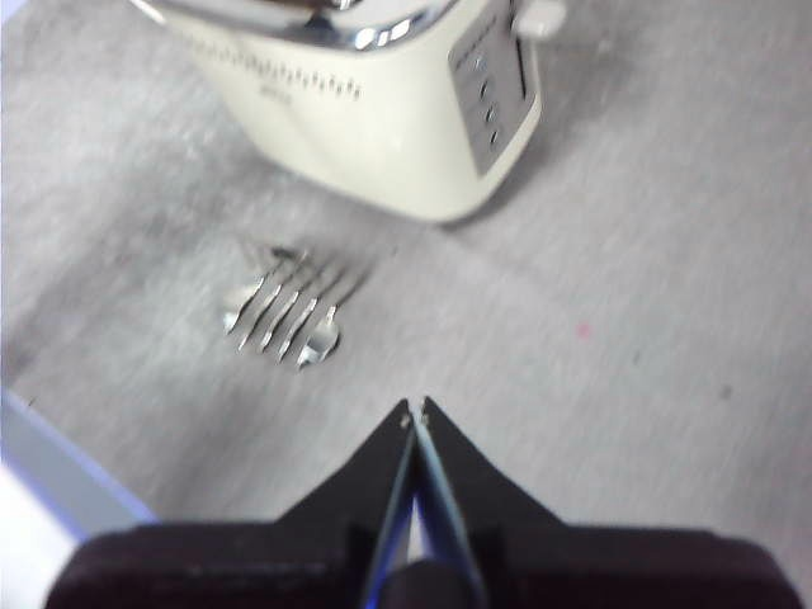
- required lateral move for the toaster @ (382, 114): Left
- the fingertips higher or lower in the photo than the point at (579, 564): Higher
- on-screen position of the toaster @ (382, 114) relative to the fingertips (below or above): Above
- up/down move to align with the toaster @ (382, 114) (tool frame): 5.3 cm up
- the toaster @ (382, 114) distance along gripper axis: 25.1 cm
